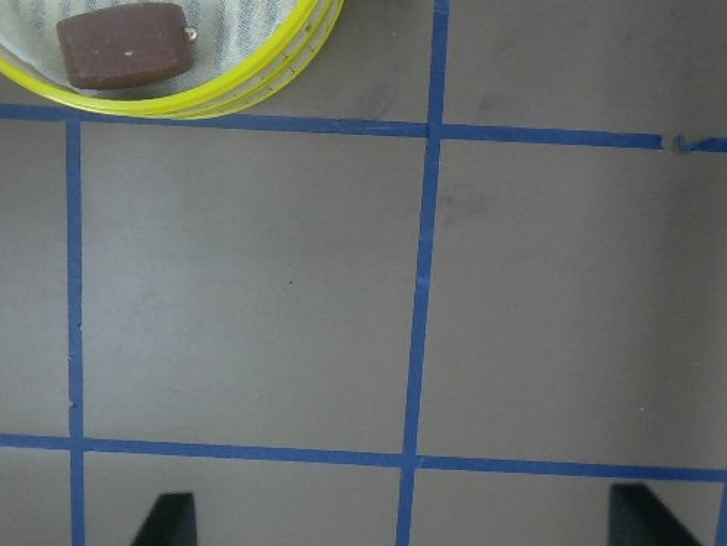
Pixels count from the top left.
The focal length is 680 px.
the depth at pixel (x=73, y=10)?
about 35.5 cm
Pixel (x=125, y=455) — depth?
about 50.2 cm
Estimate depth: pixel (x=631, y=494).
about 14.0 cm
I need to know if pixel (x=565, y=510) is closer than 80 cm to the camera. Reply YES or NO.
YES
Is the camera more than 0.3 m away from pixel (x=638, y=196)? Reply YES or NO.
YES
